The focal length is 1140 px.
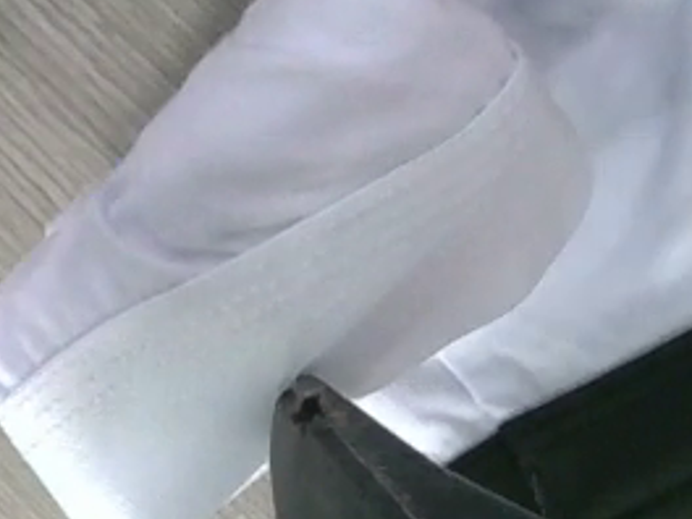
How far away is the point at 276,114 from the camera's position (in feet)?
0.503

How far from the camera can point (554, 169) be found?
0.168 m

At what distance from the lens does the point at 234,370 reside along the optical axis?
0.538 ft

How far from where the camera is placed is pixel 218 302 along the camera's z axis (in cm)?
15.8

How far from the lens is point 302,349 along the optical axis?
163 mm

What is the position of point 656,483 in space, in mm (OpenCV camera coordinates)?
(41, 31, 171)

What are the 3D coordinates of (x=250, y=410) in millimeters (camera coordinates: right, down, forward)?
(-14, 22, 167)

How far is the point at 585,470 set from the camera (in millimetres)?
175

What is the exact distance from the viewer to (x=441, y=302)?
0.166 metres

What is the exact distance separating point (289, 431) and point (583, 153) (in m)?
0.066

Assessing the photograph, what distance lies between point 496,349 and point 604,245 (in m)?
0.024

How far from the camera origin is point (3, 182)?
8.58 inches

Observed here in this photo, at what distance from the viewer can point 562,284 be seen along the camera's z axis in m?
0.183

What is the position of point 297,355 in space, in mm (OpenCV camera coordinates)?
(-7, 14, 163)
